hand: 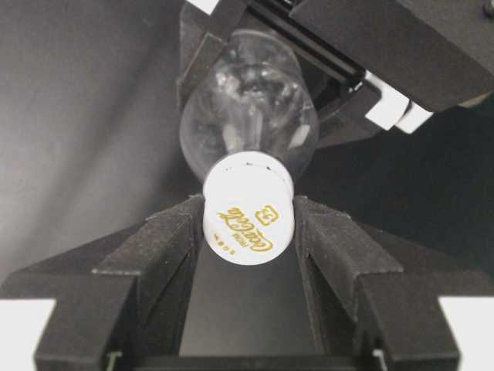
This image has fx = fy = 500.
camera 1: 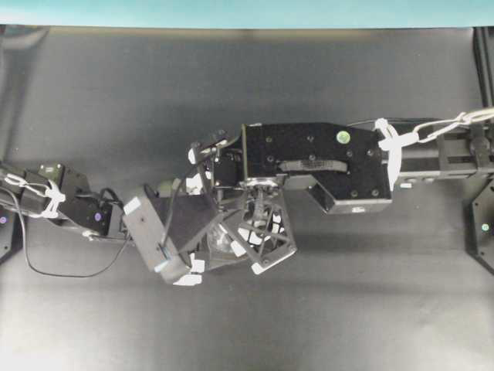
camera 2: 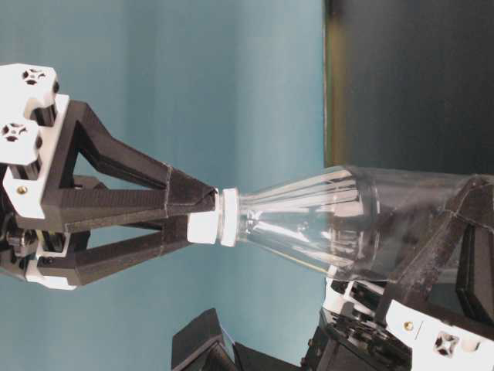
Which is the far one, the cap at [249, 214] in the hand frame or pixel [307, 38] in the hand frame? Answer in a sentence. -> My answer is pixel [307, 38] in the hand frame.
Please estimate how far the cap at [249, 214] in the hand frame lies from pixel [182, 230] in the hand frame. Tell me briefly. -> 4.0 centimetres
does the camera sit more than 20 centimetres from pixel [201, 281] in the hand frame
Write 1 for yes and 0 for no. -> 1
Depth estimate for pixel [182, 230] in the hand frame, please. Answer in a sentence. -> I'd estimate 12.5 centimetres.
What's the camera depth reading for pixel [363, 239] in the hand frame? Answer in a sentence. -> That's 10.7 centimetres.
